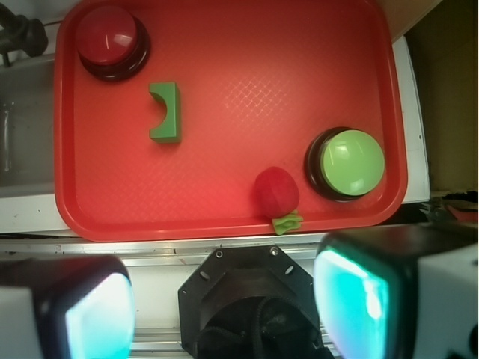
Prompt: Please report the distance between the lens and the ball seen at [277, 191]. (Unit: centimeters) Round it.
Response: 25 centimeters

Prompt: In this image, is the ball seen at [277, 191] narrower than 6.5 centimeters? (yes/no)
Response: Yes

